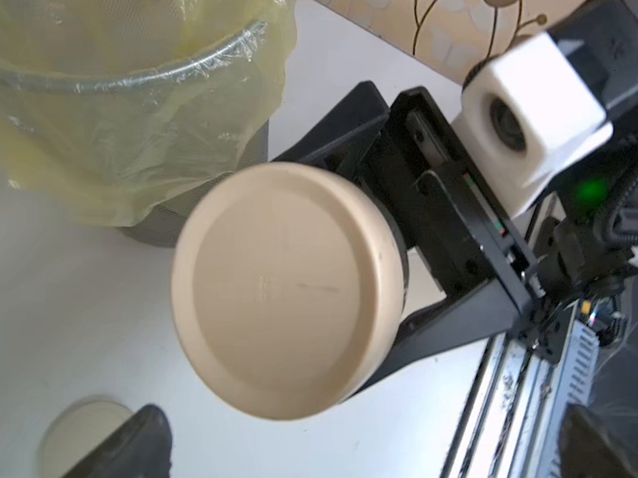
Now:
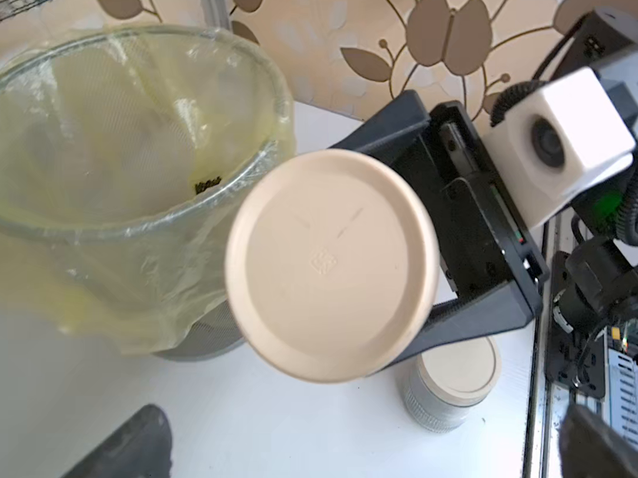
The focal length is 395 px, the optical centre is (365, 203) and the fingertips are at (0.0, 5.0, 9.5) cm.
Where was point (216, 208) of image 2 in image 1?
[183, 83]
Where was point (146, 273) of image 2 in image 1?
[98, 140]
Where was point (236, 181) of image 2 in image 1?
[210, 58]
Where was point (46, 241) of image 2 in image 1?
out of view
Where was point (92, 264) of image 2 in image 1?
[37, 116]
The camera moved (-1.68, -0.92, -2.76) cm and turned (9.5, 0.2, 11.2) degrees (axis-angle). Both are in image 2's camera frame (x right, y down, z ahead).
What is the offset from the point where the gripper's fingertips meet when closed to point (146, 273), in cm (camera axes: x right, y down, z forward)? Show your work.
In image 1: (98, 140)
Lens distortion: small
With the camera's turn undone = (98, 140) rotated by (-9.5, -0.2, -11.2) degrees = (96, 259)
Shift in x = 96 - 146 = -50 px
Pixels from centre = 96 - 365 = -269 px
Depth = (focal length × move right - pixels from centre × move ahead) / shift = (395 × (-1.68) - (-269) × (-2.76)) / (-50) = (-663.6 - 742.44) / (-50) = -1406.04 / (-50) = 28.1 cm
Right of the camera ≈ -15.5 cm
Down from the camera ≈ 4.7 cm
From the fingertips = (right, down, depth) - fingertips = (-15.5, 4.7, 28.1) - (0.0, 5.0, 9.5) = (-15.5, -0.3, 18.6) cm
Would the fingertips close on that exact spot? no
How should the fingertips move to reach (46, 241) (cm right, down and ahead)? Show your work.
In image 1: out of view, so can't triangulate
Depth by eye ≈ 25.9 cm
Right of the camera = (x - centre x) × depth / focal length = (46 - 365) × 25.9 / 395 = -20.9 cm
Down from the camera = (y - centre y) × depth / focal length = (241 - 203) × 25.9 / 395 = 2.5 cm
From the fingertips = (right, down, depth) - fingertips = (-20.9, 2.5, 25.9) - (0.0, 5.0, 9.5) = (-20.9, -2.5, 16.4) cm
Would the fingertips close on that exact spot? no
